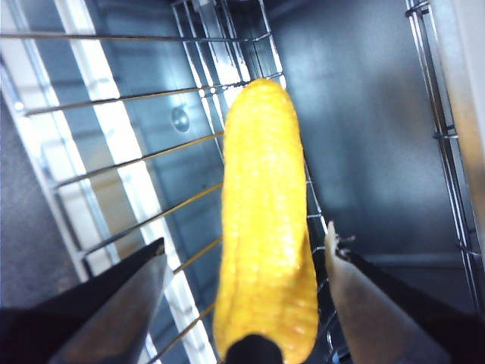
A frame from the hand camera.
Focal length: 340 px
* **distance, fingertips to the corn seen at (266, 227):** 11 millimetres
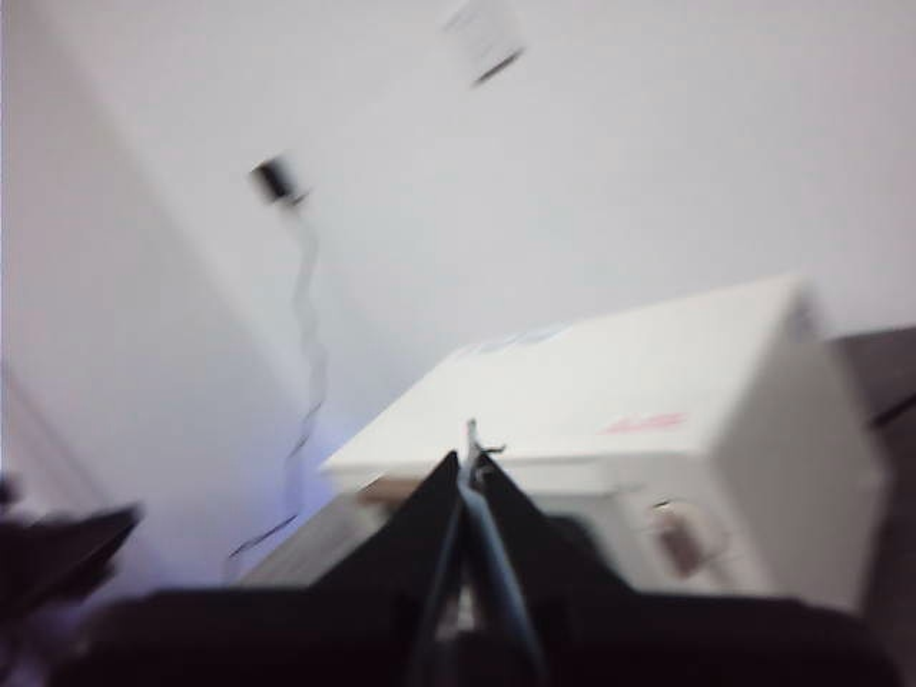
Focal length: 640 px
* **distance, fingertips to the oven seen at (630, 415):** 251 millimetres
